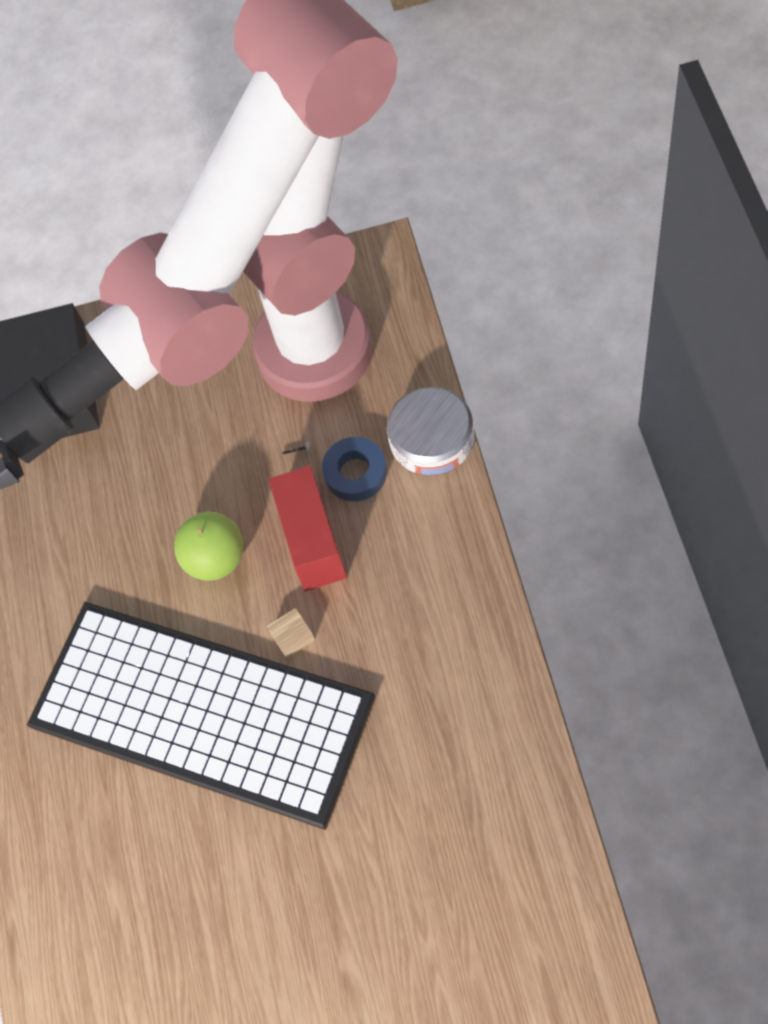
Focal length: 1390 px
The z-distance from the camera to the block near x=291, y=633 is 4 ft.
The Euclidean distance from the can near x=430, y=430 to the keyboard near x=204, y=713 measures 1 ft.
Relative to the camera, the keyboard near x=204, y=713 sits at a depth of 4 ft.
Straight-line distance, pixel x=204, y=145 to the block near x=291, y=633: 5 ft.
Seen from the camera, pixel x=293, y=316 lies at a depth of 4 ft.
